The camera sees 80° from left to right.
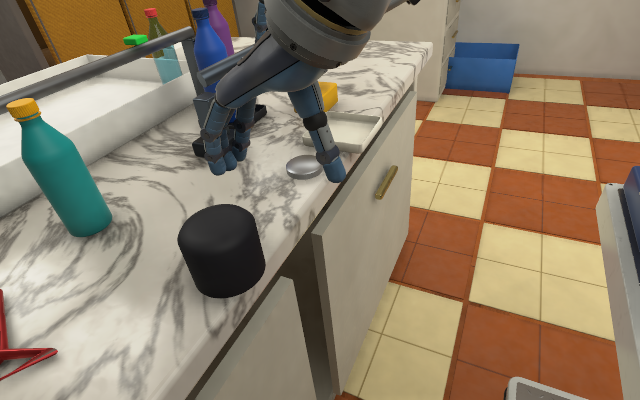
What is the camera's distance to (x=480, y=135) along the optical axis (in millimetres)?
2437

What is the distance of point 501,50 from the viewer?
3.145 meters

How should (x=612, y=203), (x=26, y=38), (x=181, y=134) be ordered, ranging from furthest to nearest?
(x=26, y=38) → (x=181, y=134) → (x=612, y=203)

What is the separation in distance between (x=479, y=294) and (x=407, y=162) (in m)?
0.588

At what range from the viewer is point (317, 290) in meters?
1.489

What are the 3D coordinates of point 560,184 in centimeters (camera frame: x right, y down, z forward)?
(124.1, -8.0, 195.5)

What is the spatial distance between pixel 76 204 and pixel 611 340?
5.166 feet

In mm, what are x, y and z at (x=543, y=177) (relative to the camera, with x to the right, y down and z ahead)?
(1189, -120, 2016)

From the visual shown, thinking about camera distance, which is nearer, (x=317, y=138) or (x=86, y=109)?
(x=317, y=138)

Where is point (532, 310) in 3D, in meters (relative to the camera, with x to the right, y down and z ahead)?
(0.773, 0.402, 1.378)

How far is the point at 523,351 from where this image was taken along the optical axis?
1.257 m

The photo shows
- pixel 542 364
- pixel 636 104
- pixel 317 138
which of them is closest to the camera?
pixel 317 138

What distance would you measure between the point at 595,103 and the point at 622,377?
2921 mm

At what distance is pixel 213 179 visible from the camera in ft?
2.300

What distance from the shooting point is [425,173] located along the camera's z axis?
2147 mm

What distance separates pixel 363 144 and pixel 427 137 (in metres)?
1.893

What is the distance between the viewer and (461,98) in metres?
2.923

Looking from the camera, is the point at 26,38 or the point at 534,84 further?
the point at 534,84

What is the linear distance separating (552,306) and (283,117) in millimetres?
1206

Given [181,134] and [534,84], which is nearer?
[181,134]

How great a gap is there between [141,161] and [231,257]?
0.459 metres

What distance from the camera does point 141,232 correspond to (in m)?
0.594

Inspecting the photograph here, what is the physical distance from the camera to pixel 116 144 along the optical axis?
832 mm
